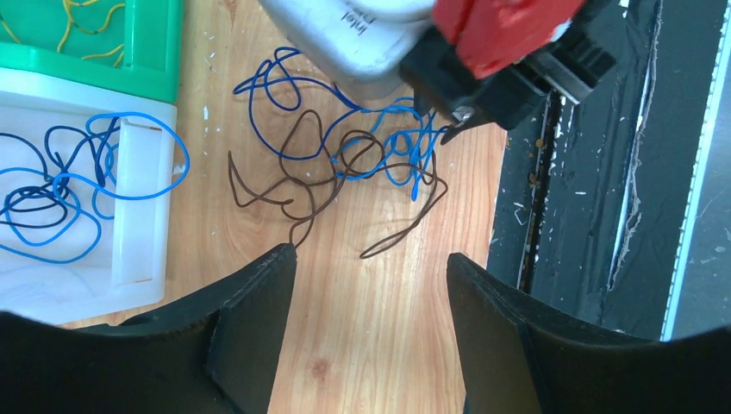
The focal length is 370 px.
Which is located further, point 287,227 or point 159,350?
point 287,227

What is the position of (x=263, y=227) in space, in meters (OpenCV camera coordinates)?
(-0.076, 0.011, 0.260)

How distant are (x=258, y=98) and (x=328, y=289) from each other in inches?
5.55

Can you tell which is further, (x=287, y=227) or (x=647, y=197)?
(x=647, y=197)

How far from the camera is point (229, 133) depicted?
0.251 m

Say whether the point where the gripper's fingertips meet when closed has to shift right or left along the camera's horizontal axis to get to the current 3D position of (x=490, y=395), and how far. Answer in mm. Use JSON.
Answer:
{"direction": "right", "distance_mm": 30}

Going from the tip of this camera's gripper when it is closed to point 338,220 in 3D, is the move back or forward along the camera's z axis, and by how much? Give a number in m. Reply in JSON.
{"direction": "forward", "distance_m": 0.116}

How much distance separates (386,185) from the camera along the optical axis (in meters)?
0.266

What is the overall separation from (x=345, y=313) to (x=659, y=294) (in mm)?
252

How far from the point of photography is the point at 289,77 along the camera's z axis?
9.65 inches

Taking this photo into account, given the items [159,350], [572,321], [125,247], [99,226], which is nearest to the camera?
[159,350]

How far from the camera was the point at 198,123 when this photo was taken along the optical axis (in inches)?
9.75

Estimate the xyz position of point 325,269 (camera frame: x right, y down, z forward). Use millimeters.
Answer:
(-33, 42, 268)

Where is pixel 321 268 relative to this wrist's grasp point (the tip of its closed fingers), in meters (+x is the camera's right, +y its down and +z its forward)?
(-0.035, 0.023, 0.118)

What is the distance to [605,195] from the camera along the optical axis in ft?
0.935

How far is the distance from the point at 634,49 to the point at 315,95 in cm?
23.9

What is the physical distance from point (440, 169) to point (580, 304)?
0.512 ft

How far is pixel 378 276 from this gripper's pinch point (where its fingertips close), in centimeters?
12.7

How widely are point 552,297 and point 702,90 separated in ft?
0.643

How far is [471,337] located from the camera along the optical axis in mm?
111

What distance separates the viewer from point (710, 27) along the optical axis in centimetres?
27.8

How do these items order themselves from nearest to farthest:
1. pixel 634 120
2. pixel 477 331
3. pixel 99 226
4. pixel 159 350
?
pixel 159 350 < pixel 477 331 < pixel 99 226 < pixel 634 120

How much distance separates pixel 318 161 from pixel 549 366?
8.51 inches

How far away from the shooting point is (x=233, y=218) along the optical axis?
0.842 feet

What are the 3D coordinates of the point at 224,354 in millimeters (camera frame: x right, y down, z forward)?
(-32, 32, 81)

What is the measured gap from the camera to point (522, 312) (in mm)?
86
